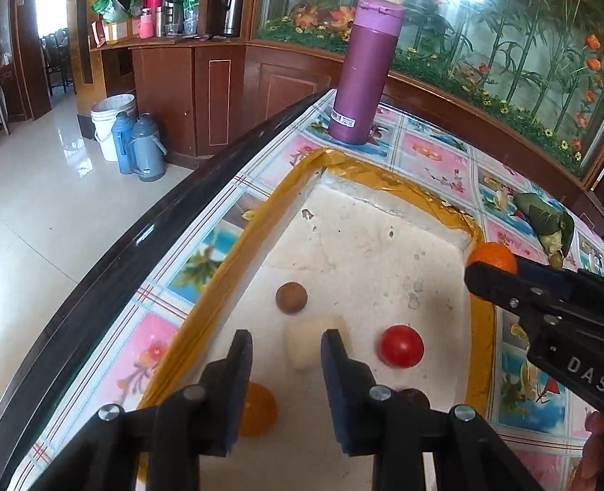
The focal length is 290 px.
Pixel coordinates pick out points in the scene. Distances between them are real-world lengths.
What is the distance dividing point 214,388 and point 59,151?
2.45m

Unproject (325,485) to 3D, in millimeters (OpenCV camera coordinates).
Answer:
(17, 140, 125)

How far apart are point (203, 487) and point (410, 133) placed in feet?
1.77

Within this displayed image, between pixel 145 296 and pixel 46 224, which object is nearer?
pixel 145 296

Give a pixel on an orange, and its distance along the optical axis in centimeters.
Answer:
(492, 257), 13.8 centimeters

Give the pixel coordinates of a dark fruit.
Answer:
(415, 398)

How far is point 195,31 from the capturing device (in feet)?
3.49

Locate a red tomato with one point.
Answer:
[401,346]

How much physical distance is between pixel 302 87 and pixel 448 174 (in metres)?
0.99

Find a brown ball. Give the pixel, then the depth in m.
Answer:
(291, 297), 0.188 m

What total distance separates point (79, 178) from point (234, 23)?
127.5cm

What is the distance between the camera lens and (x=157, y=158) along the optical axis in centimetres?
133.7

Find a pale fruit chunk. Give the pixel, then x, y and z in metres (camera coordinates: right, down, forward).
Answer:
(304, 346), at (0.002, 0.067, 0.182)

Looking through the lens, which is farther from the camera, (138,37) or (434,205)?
(138,37)

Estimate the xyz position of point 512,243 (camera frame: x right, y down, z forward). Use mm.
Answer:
(294, -8, 323)

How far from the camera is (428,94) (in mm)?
991

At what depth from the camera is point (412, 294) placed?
0.23 m

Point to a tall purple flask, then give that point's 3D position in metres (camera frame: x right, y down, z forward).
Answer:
(365, 73), at (0.085, -0.226, 0.321)

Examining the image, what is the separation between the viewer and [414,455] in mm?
49

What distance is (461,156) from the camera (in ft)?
1.44

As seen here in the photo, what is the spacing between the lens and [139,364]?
15.4 cm

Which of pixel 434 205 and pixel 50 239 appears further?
pixel 50 239

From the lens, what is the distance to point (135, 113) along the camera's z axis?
1.29m
